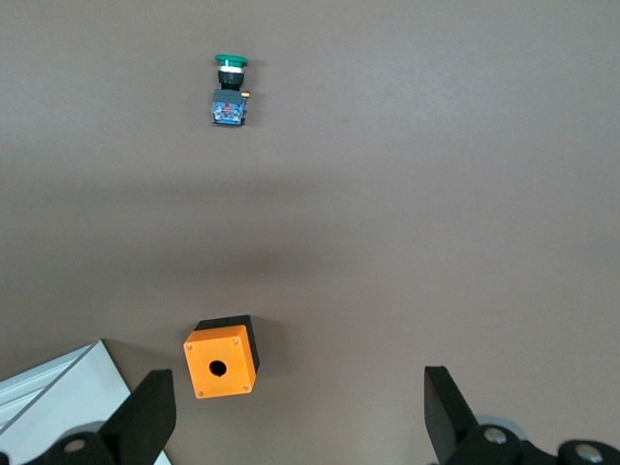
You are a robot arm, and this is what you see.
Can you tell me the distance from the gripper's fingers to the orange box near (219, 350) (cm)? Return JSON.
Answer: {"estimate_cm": 38.6}
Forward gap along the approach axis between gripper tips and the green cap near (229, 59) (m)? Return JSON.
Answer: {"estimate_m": 0.343}
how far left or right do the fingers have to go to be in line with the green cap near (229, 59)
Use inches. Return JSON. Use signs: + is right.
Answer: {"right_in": -3.9}
